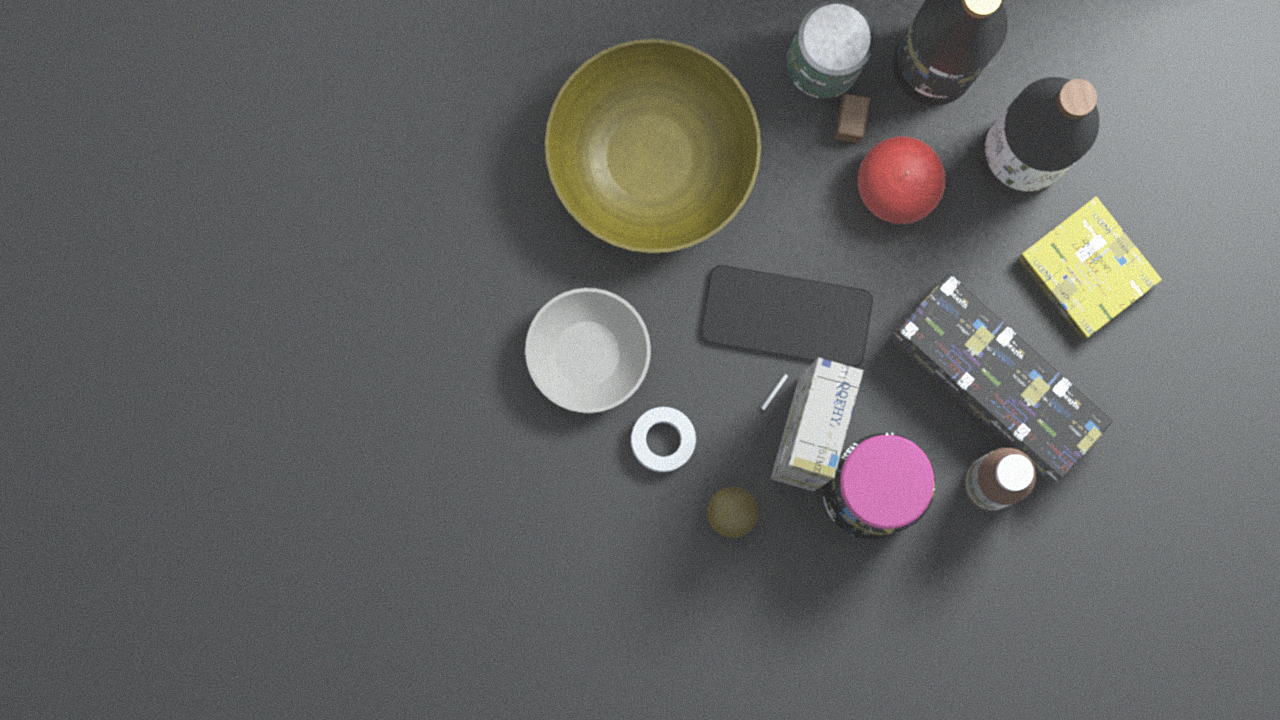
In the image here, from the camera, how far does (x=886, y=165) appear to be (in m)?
3.08

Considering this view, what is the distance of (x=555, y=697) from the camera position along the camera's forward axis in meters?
3.08

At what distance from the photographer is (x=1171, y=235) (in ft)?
10.34

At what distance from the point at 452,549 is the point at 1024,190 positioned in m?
0.60

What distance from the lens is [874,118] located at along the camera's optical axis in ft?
10.33

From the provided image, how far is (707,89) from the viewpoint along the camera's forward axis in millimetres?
3117

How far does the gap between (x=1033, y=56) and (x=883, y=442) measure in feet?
1.35

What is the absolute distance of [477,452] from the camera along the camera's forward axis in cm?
310.1

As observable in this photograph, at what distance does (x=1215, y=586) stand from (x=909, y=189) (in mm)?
450

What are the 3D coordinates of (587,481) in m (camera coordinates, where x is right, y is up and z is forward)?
(-0.047, -0.108, 3.103)

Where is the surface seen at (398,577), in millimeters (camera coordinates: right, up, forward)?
(-213, -192, 3087)

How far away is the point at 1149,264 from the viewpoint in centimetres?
311.8

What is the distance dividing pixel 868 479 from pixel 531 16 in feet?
1.73

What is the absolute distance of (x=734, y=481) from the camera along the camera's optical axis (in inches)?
122.43
